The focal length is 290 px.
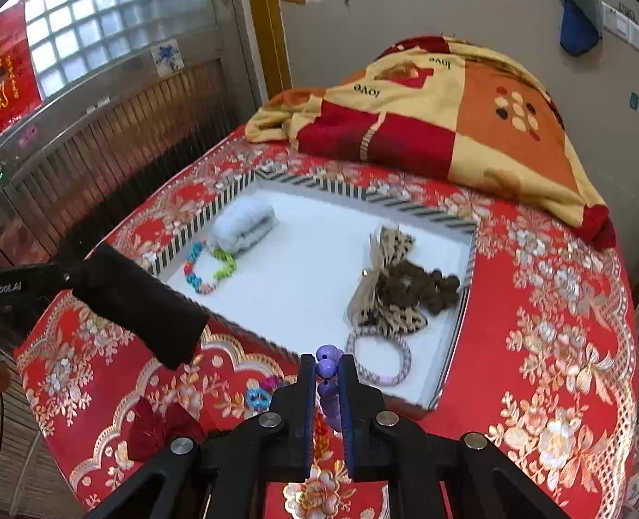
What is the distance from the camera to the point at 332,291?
294 millimetres

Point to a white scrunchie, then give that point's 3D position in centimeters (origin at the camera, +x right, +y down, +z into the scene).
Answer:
[246, 225], at (-8.7, -4.2, 32.9)

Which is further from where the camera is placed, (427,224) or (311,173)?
(311,173)

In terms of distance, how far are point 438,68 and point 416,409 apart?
0.69 metres

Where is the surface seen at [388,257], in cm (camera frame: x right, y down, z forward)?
(7.2, -0.3, 29.2)

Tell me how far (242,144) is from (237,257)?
357 millimetres

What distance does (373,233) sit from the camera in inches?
13.65

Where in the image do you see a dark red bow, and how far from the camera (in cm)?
(155, 428), 18.8 cm

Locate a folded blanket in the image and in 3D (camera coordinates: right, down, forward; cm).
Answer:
(447, 116), at (22.5, -26.3, 43.0)

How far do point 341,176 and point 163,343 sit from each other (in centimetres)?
36.9

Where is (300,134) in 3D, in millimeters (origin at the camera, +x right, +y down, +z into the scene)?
(-36, -235, 495)

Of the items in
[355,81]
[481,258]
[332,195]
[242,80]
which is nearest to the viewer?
[481,258]

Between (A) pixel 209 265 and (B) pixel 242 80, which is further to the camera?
(B) pixel 242 80

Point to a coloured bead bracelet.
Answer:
(209, 266)

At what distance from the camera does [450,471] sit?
0.06 m

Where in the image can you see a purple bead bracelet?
(328, 368)

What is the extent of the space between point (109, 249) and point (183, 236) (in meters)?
0.17

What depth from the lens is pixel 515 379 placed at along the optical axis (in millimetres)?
208

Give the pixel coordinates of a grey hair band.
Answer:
(380, 356)

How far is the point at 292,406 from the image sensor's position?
0.09 m

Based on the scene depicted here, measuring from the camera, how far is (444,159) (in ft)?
1.29

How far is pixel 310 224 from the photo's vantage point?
36.9 centimetres

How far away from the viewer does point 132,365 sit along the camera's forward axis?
254 millimetres
